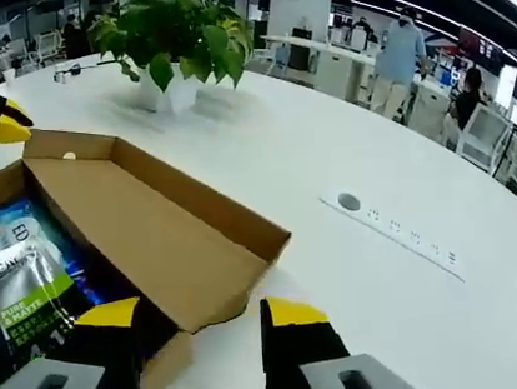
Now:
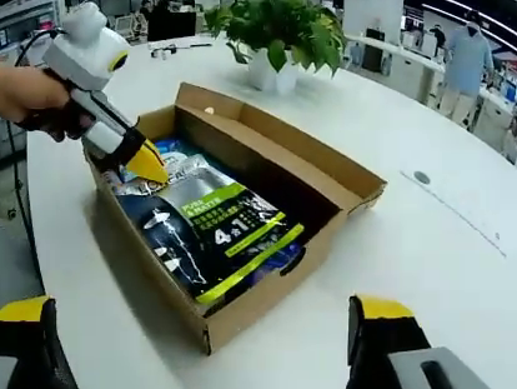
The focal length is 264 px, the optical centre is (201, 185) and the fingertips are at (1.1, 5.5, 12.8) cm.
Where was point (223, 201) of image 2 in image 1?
[44, 305]
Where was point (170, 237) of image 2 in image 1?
out of view
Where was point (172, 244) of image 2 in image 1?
out of view
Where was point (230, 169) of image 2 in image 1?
[73, 244]
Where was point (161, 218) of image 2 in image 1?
out of view
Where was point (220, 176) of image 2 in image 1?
[48, 267]
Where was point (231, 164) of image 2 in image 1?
[75, 237]
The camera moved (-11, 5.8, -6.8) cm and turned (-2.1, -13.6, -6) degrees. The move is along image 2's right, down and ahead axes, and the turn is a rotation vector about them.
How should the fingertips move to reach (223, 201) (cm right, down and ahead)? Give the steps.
Same point in image 1: (44, 305)
Lens distortion: too large to triangulate
Depth ≈ 26.0 cm
Right of the camera = (x - centre x) · depth / focal length = (223 - 201) · 26.0 / 264 = 2.2 cm
Down from the camera = (y - centre y) · depth / focal length = (201 - 185) · 26.0 / 264 = 1.6 cm
Offset = (right, down, depth) - fingertips = (2.2, 1.6, 26.0) - (1.1, 5.5, 12.8) = (1.1, -3.9, 13.2) cm
Between the fingers? no
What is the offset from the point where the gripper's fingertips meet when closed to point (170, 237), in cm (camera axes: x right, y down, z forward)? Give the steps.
Same point in image 1: out of view, so can't triangulate
Depth ≈ 22.0 cm
Right of the camera = (x - centre x) · depth / focal length = (170 - 201) · 22.0 / 264 = -2.6 cm
Down from the camera = (y - centre y) · depth / focal length = (237 - 185) · 22.0 / 264 = 4.3 cm
Offset = (right, down, depth) - fingertips = (-2.6, 4.3, 22.0) - (1.1, 5.5, 12.8) = (-3.7, -1.2, 9.2) cm
Between the fingers? no
